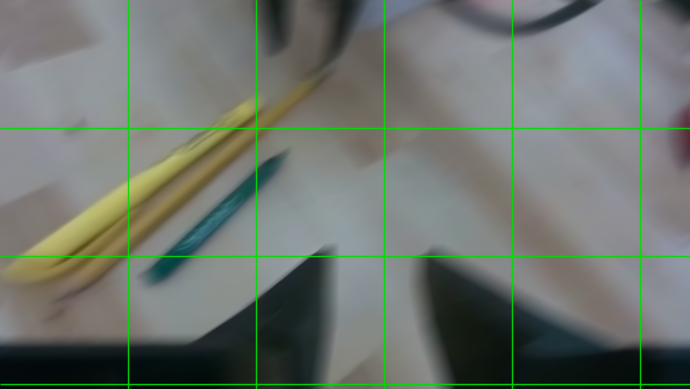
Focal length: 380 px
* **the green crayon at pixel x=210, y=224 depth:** 183 millimeters.
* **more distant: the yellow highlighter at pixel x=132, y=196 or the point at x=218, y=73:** The point at x=218, y=73.
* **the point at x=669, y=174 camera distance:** 279 millimeters.
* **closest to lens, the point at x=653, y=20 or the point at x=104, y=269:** The point at x=104, y=269.
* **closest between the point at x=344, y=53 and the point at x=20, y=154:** The point at x=20, y=154.
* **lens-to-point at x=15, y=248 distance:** 160 millimeters.
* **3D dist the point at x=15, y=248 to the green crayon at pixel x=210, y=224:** 82 millimeters.
